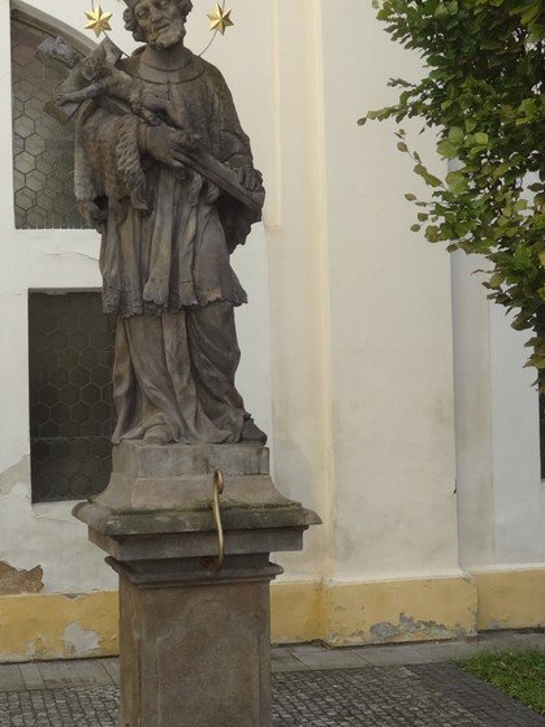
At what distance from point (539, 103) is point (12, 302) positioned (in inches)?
175

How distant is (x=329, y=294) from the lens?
27.3 ft

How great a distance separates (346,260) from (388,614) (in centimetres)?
240

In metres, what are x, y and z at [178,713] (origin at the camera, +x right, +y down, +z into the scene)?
(-0.34, 1.25, 4.35)

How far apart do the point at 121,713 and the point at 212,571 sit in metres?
0.74

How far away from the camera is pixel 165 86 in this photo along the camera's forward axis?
15.0 feet

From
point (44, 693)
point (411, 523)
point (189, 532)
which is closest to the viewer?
point (189, 532)

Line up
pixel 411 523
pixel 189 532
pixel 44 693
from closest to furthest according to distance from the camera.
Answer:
pixel 189 532, pixel 44 693, pixel 411 523

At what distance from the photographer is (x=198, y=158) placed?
453 cm

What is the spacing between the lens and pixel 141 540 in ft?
13.7

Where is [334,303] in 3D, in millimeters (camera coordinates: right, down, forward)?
(417, -404, 8318)

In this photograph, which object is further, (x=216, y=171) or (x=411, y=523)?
(x=411, y=523)

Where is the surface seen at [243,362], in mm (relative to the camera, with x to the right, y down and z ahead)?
(-196, -8, 8231)

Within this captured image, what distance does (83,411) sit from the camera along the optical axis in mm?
8200

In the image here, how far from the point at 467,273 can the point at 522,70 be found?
4.16 m

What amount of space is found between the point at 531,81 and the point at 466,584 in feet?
14.8

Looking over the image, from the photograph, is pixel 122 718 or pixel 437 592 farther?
pixel 437 592

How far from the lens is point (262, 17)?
8.47 m

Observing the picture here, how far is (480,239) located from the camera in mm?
4670

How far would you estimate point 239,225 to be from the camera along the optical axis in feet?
15.8

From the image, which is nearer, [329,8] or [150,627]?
[150,627]

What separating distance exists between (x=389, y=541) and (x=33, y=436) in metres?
2.52

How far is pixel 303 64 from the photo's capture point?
8.49 m
